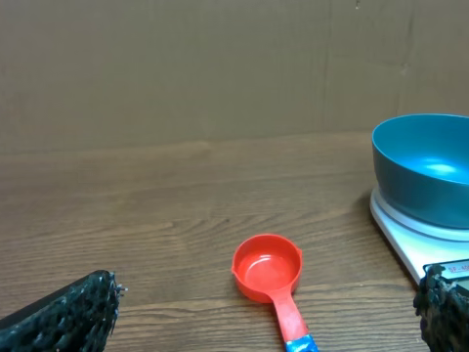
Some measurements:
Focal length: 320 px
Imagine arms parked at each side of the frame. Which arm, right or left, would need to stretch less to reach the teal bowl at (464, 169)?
right
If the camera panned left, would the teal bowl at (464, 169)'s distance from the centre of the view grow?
yes
